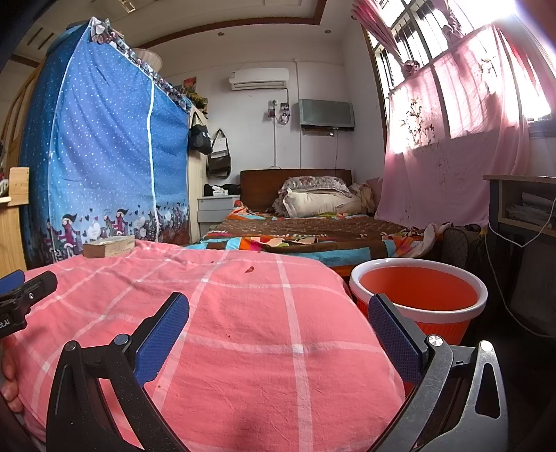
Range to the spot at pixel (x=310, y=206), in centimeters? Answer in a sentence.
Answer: The depth of the spot at pixel (x=310, y=206) is 205 cm.
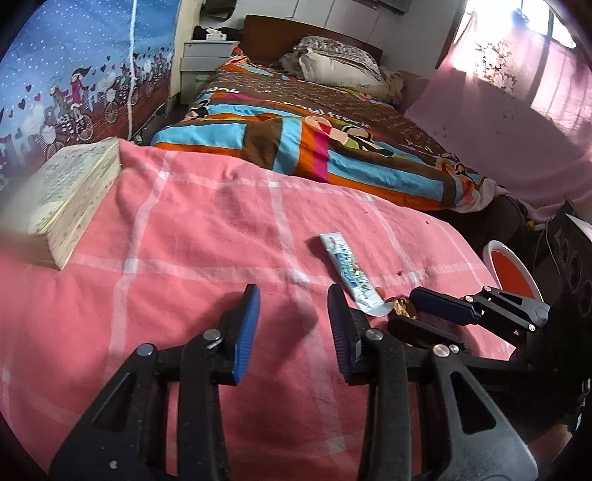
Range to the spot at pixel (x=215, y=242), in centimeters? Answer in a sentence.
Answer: The depth of the spot at pixel (x=215, y=242) is 14 cm.
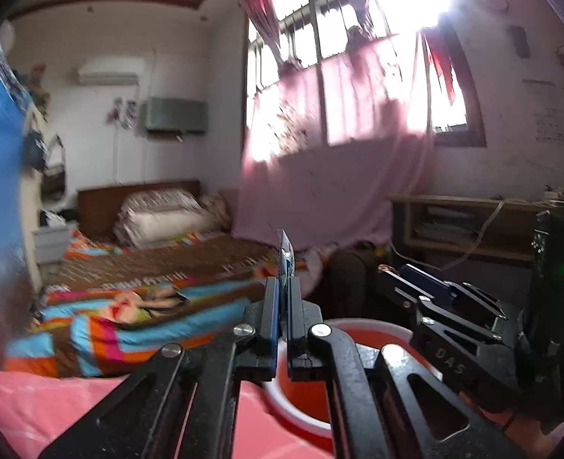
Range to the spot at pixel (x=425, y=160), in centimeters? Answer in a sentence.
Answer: The depth of the spot at pixel (x=425, y=160) is 79 cm.
